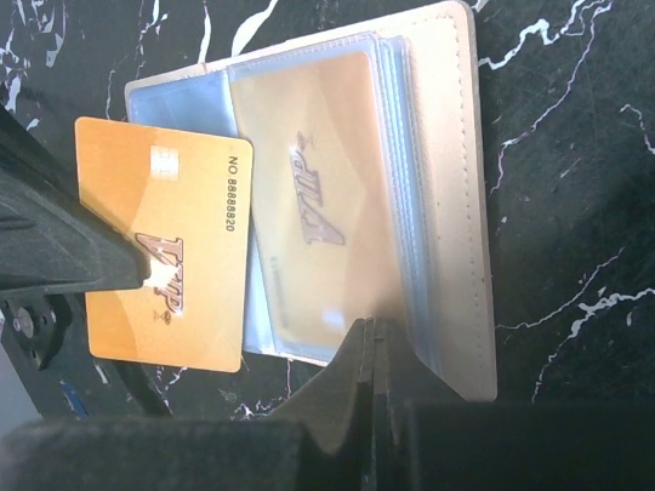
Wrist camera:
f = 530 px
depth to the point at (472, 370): 14 cm
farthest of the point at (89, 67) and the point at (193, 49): the point at (89, 67)
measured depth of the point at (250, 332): 19 cm
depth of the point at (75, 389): 34 cm
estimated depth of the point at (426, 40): 13 cm
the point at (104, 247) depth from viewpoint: 18 cm
